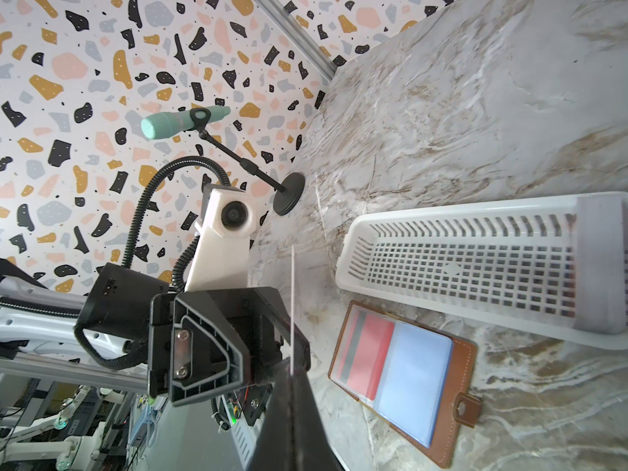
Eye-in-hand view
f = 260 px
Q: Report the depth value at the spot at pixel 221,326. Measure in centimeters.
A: 14.5
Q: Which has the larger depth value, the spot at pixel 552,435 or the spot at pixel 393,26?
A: spot at pixel 393,26
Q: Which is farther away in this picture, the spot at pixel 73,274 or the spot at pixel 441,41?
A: spot at pixel 73,274
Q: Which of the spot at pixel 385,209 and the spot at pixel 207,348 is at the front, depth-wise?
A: spot at pixel 207,348
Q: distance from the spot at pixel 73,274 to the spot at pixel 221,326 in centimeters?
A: 69.0
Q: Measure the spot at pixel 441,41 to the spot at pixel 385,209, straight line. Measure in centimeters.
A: 32.2
